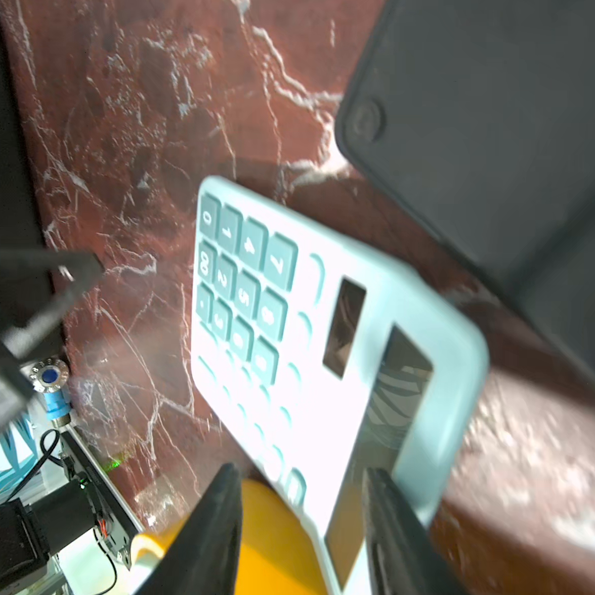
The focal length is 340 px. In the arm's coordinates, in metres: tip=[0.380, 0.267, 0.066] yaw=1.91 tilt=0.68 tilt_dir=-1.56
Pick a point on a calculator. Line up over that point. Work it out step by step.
Calculator: at (340, 363)
Where the gripper would land: (351, 434)
Offset right in the image: about -0.006 m
Offset up in the image: about 0.021 m
Image right, in the arm's axes = (cos(yaw), sin(yaw)) = (cos(1.91), sin(1.91)) = (-0.333, 0.943)
Image up, in the arm's axes = (-sin(yaw), cos(yaw)) = (-0.943, -0.333)
Move = offset right * image right + offset up * image up = -0.006 * (-0.333, 0.943) + 0.021 * (-0.943, -0.333) = (-0.018, -0.013) m
Goal = tip + move = (0.380, 0.267) + (-0.018, -0.013) = (0.362, 0.254) m
Length of the move = sqrt((-0.018)^2 + (-0.013)^2) = 0.022 m
Lined up already (within 0.02 m)? 0.022 >= 0.02, so no
